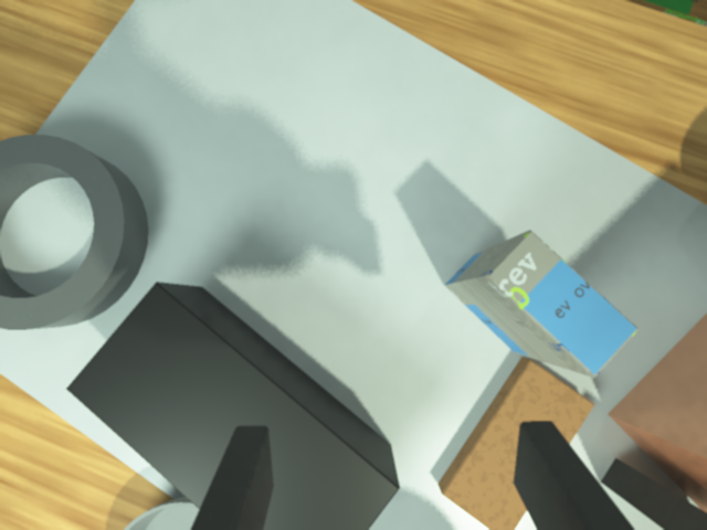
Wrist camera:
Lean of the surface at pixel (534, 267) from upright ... 90 deg
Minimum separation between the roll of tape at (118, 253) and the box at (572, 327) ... 181 millimetres
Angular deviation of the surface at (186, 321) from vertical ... 90 deg
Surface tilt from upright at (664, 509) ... 0 deg
